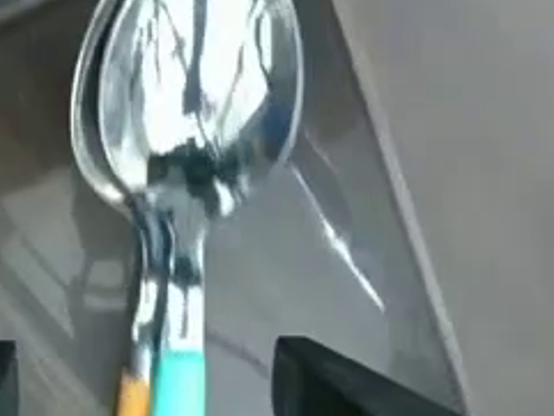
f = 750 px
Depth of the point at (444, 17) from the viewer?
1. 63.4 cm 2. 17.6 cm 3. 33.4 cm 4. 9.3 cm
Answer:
2.
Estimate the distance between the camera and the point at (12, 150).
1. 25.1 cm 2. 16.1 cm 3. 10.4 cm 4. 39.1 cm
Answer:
2.
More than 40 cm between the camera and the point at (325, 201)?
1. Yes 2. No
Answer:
2.
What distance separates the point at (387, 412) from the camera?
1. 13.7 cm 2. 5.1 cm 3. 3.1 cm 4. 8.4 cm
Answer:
4.
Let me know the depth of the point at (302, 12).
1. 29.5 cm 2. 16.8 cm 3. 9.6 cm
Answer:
2.
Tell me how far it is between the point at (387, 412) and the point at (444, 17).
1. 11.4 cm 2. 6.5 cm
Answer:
1.
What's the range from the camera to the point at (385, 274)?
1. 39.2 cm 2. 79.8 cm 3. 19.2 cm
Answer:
3.
